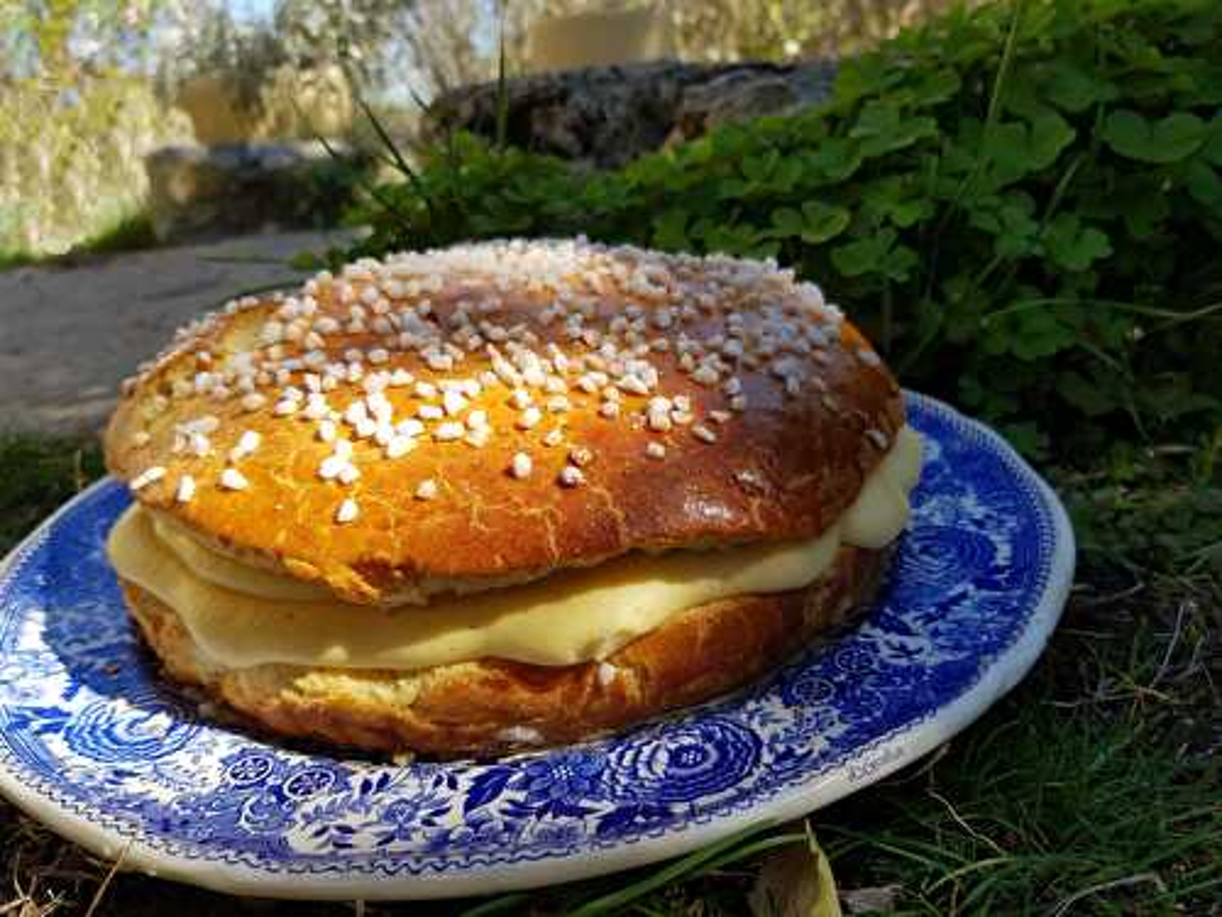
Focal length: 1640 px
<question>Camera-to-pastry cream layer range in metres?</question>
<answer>0.411</answer>
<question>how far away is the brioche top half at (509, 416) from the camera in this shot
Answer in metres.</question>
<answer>0.428</answer>
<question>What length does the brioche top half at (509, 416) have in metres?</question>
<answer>0.211</answer>
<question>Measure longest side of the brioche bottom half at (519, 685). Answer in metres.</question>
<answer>0.179</answer>
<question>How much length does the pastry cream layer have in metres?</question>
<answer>0.199</answer>
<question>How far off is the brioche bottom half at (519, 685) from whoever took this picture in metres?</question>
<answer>0.408</answer>
